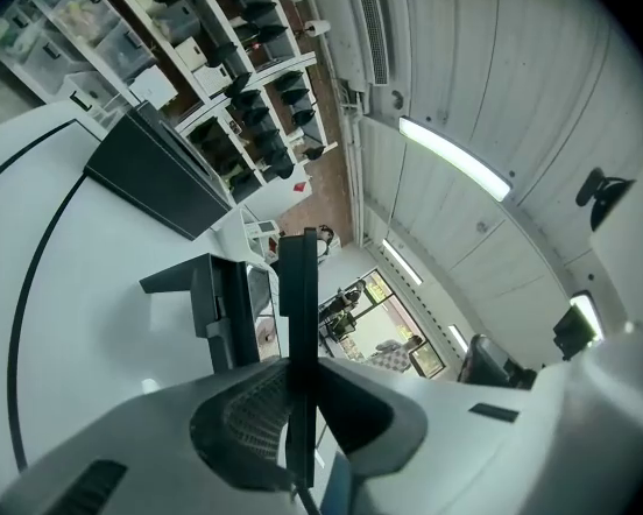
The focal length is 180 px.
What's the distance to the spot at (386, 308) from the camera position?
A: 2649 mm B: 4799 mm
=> B: 4799 mm
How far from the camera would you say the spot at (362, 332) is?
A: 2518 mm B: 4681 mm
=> B: 4681 mm
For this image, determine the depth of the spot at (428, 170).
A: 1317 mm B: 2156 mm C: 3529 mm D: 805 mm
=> B: 2156 mm
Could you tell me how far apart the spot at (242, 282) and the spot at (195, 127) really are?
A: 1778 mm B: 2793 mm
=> A: 1778 mm
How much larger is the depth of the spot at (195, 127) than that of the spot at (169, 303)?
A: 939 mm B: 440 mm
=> A: 939 mm
